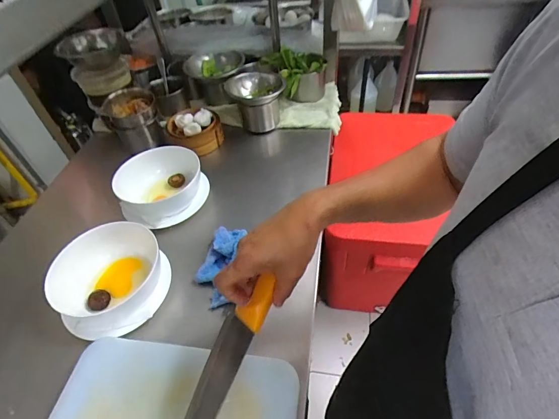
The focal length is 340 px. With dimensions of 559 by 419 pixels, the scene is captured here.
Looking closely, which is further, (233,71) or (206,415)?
(233,71)

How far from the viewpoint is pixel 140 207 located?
0.716 metres

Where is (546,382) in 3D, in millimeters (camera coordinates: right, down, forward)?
(117, 76, 151)

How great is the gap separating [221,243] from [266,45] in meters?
0.756

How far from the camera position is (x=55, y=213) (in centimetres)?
142.4

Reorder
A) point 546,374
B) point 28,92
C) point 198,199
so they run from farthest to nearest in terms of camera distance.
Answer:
point 28,92, point 198,199, point 546,374

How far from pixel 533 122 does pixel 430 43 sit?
1.870m

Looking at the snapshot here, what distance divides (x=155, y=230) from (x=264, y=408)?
413mm

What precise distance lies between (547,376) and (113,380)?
0.536 m

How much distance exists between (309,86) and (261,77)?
0.145 m

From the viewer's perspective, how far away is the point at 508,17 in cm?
201.1

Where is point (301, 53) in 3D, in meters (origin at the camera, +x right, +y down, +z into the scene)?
(0.068, -0.488, 1.076)

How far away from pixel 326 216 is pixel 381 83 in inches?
78.17

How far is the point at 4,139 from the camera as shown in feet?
4.720

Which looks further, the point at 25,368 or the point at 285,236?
the point at 25,368

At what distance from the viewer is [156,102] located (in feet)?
3.146

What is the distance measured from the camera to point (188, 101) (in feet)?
3.497

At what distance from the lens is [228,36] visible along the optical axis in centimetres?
108.0

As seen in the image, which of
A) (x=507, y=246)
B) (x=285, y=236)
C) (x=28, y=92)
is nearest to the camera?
(x=507, y=246)

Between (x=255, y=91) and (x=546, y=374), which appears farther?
(x=255, y=91)

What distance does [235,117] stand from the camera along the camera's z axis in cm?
104.4

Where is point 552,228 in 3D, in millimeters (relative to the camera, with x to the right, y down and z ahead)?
(138, 10, 175)

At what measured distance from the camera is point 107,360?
52.6 cm
